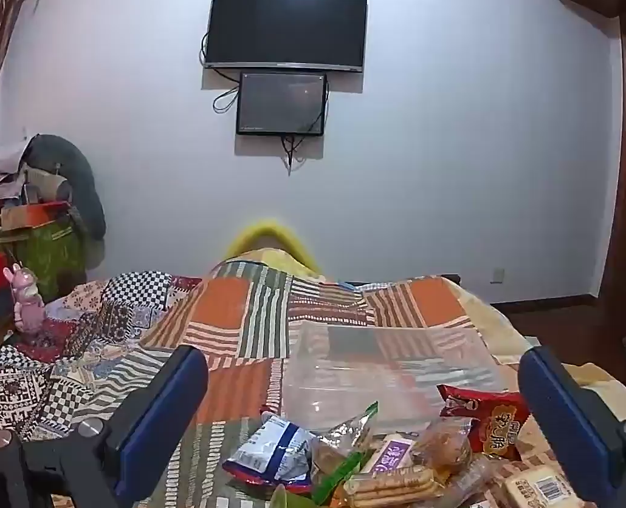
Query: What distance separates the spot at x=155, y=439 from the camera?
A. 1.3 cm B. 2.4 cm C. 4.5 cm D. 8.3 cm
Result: D. 8.3 cm
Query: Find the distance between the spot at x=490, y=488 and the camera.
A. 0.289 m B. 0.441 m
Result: A. 0.289 m
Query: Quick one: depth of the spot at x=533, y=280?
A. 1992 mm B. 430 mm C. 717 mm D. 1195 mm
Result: A. 1992 mm
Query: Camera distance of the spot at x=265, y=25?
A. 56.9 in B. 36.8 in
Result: A. 56.9 in
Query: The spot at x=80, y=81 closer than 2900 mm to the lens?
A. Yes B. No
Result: A. Yes
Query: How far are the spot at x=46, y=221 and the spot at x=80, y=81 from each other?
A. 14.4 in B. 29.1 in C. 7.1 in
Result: B. 29.1 in
